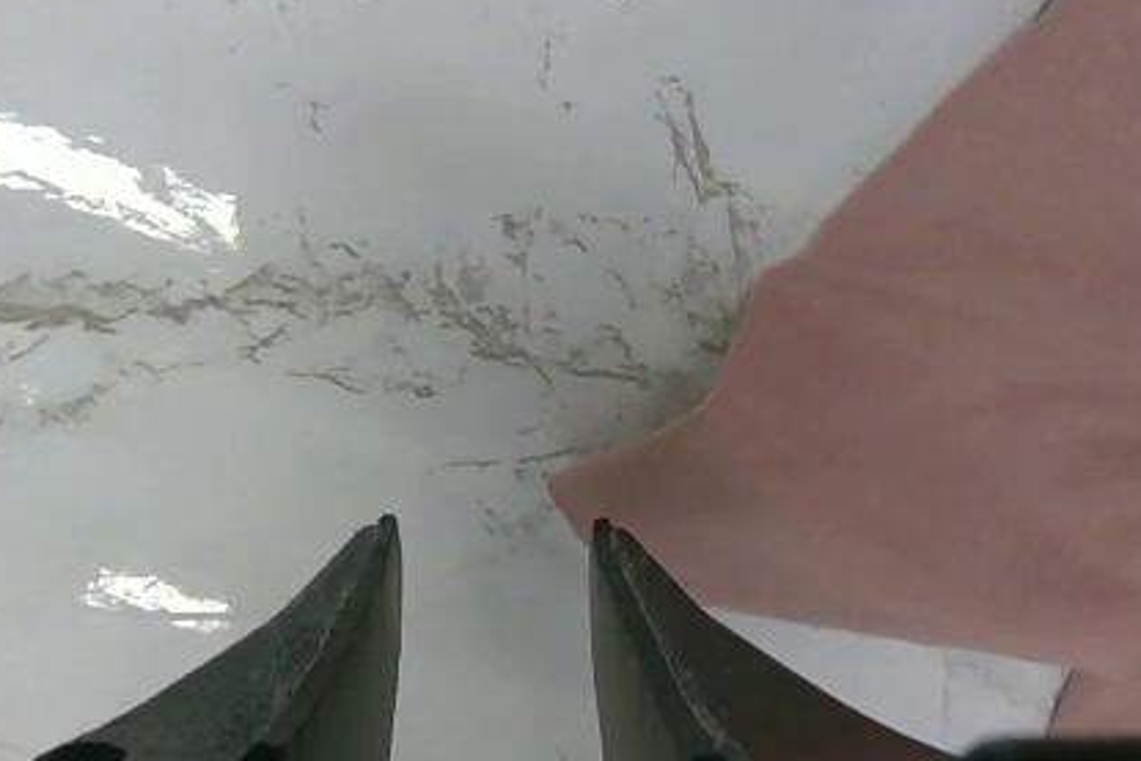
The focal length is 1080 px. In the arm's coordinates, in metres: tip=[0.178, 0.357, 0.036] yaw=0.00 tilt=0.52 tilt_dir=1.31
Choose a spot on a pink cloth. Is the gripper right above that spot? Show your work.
Pink cloth: at (1051, 407)
Where the gripper would land: (471, 489)
Error right in the picture ≈ 0.094 m
Error up in the picture ≈ 0.011 m
Picture right, in the arm's axes = (cos(yaw), sin(yaw)) = (cos(0.00), sin(0.00)) = (1.000, 0.000)
Picture up, in the arm's axes = (-sin(yaw), cos(yaw)) = (0.000, 1.000)
Move = error right × picture right + error up × picture up = 0.094 × (1.000, 0.000) + 0.011 × (0.000, 1.000) = (0.094, 0.011) m
Goal = tip + move = (0.178, 0.357) + (0.094, 0.011) = (0.272, 0.368) m
Length of the move = √(0.094² + 0.011²) = 0.095 m
Lined up (within 0.02 m)? 0.095 ≥ 0.02, so no
